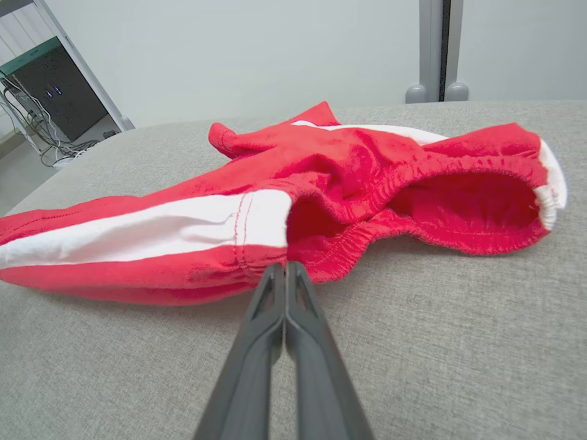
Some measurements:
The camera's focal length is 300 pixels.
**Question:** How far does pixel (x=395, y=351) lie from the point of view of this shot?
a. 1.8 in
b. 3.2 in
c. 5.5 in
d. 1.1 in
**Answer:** c. 5.5 in

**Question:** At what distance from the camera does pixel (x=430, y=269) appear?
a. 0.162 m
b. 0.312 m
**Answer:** a. 0.162 m

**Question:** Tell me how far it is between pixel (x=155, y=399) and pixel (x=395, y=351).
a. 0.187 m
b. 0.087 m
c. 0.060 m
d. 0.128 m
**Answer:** d. 0.128 m

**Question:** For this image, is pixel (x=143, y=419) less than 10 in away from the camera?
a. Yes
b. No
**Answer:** a. Yes

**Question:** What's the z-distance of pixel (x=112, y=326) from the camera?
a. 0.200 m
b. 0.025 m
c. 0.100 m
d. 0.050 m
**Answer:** a. 0.200 m

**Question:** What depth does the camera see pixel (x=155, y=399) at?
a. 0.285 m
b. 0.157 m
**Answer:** b. 0.157 m

